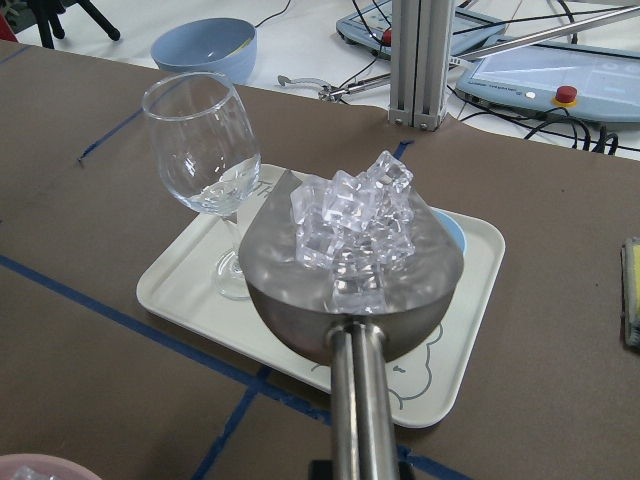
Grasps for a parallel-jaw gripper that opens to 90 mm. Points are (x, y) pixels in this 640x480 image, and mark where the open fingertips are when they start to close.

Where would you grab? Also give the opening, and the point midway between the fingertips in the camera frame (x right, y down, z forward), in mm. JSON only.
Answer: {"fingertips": [[138, 149], [259, 114]], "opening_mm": 90, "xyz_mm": [-88, -78, 335]}

